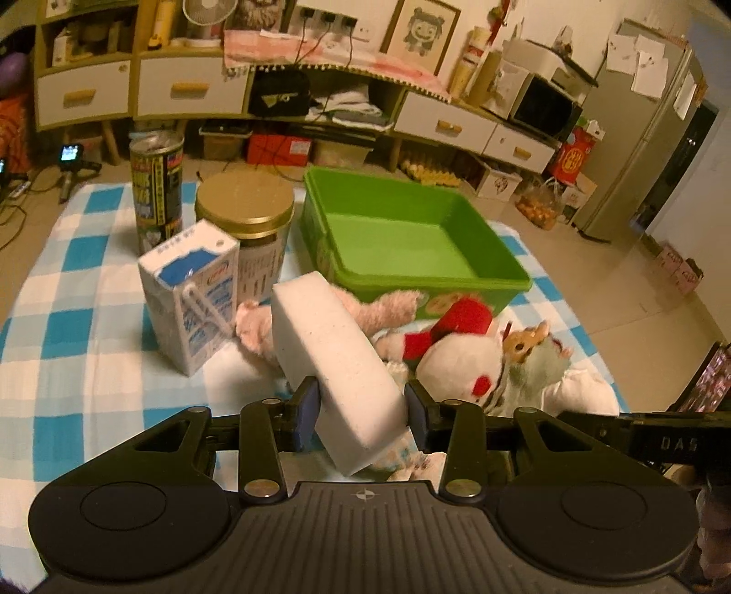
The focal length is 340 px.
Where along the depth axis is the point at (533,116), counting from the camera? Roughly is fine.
1240 mm.
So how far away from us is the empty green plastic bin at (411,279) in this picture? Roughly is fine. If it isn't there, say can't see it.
311 mm.
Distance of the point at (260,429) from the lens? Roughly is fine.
86 mm.
